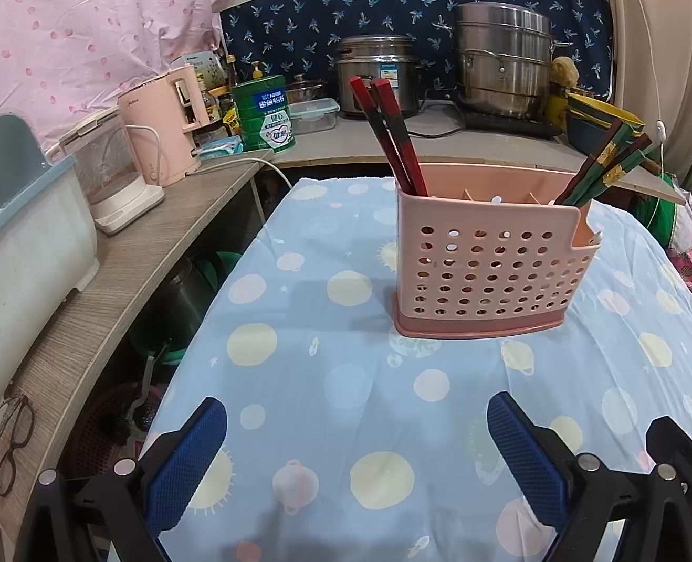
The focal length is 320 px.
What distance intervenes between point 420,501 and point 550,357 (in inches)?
7.09

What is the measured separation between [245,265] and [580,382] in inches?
15.85

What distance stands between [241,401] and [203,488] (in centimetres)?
8.6

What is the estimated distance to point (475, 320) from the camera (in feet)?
0.905

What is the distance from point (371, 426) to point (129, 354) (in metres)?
0.587

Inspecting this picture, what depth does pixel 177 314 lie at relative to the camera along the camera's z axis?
0.576 m

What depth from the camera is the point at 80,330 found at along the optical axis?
0.950 ft

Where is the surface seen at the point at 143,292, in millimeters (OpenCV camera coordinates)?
(-241, 9, 330)

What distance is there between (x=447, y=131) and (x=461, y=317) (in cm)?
62.7

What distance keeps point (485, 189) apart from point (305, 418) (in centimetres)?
24.5

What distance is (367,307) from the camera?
0.327 m

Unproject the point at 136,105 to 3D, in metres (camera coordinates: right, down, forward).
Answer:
(-0.423, -0.362, 0.480)

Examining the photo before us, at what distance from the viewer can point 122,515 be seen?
0.043m

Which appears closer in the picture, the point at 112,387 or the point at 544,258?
the point at 544,258

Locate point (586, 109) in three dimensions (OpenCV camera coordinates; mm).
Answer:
(577, -432, 540)

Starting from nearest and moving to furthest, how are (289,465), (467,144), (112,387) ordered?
(289,465)
(112,387)
(467,144)

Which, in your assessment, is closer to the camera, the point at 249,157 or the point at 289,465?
the point at 289,465

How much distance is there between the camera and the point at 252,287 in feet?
1.211

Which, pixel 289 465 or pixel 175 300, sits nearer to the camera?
pixel 289 465

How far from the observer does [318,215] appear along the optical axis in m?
0.473

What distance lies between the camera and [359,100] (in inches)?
6.31

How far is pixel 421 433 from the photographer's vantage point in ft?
0.736

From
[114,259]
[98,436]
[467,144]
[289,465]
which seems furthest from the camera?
[467,144]
